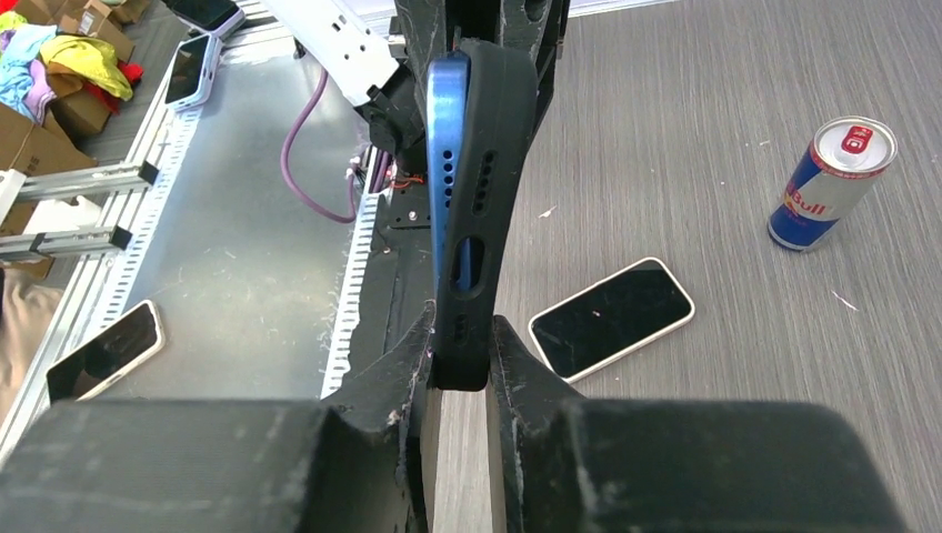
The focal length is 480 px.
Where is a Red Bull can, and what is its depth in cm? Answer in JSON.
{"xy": [852, 149], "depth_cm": 35.1}
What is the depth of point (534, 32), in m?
0.162
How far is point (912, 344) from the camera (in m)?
0.405
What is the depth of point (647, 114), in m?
0.571
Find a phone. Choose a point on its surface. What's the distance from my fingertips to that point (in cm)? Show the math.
Where the fingertips would meet: at (463, 322), depth ≈ 14.9 cm
Phone: at (632, 308), depth ≈ 47.0 cm
Forward = object depth − fingertip depth = 47.0 − 14.9 = 32.1 cm
Right of the fingertips ≈ 15.9 cm
Down from the fingertips ≈ 2.2 cm
Total distance = √(forward² + right² + down²) = √(32.1² + 15.9² + 2.2²) = 35.9 cm
